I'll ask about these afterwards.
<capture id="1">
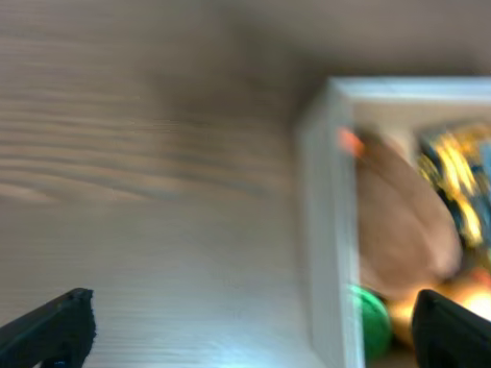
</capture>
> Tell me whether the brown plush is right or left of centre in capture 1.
Right
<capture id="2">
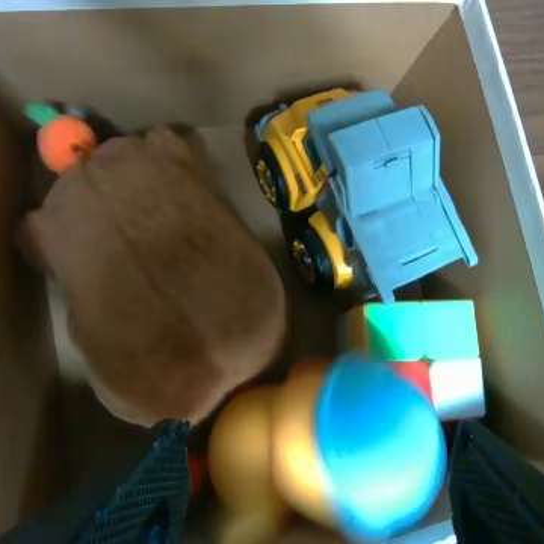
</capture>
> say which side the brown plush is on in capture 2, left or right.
Left
